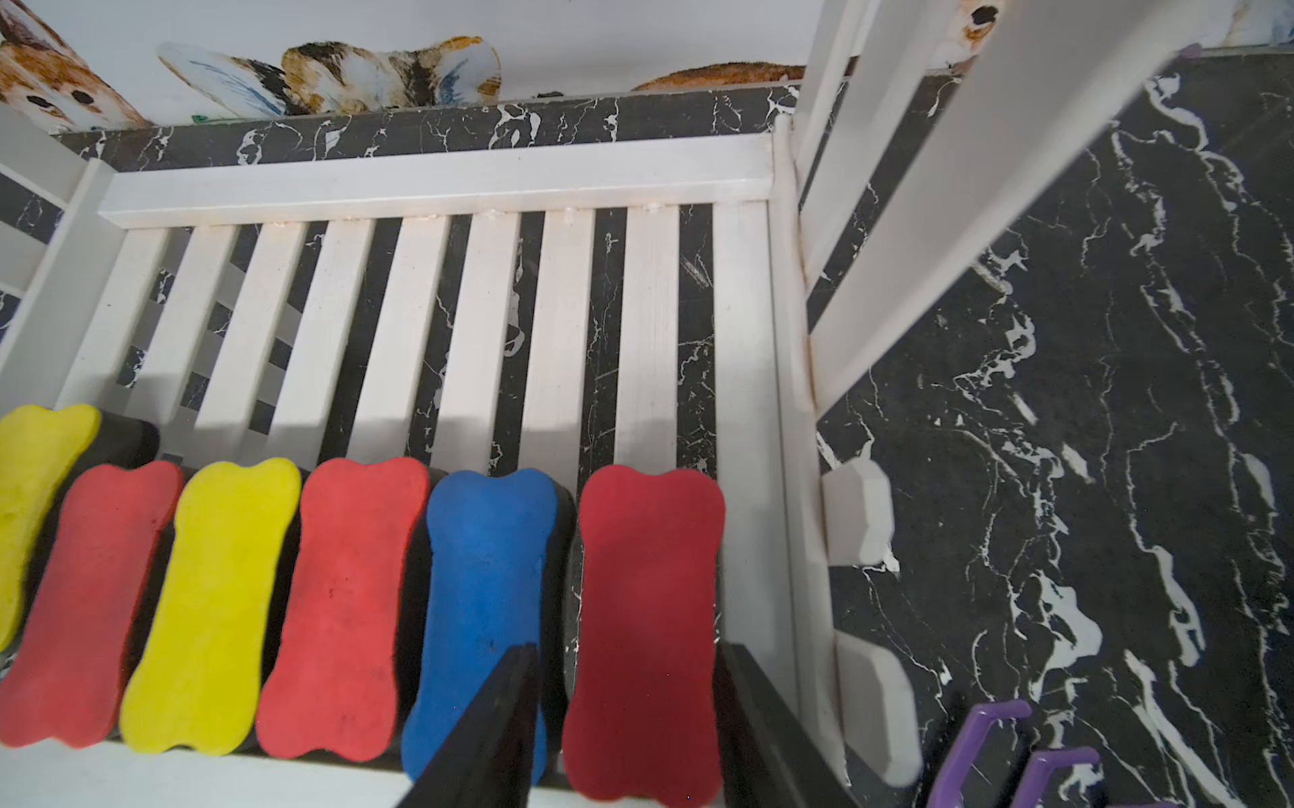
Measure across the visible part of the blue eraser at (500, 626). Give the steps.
Actual size ≈ 3.0 cm
Opposite edges: (427, 619), (541, 631)
Size in the image = √((541 - 427)² + (631 - 619)²) = 115 px
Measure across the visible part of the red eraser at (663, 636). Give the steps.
Actual size ≈ 3.3 cm
Opposite edges: (579, 635), (713, 637)
Size in the image = √((713 - 579)² + (637 - 635)²) = 134 px
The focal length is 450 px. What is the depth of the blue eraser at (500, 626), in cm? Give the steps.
Distance from the camera = focal length × actual size / size in the image = 450 × 3.0 / 115 = 11.7 cm
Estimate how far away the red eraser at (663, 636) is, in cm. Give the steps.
Distance from the camera = focal length × actual size / size in the image = 450 × 3.3 / 134 = 11.1 cm
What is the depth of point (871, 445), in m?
0.27
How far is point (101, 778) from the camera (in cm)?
12.2
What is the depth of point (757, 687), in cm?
8.0
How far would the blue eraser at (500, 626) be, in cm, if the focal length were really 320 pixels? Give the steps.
Distance from the camera = focal length × actual size / size in the image = 320 × 3.0 / 115 = 8.3 cm
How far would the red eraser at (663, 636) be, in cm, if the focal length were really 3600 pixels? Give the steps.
Distance from the camera = focal length × actual size / size in the image = 3600 × 3.3 / 134 = 88.7 cm
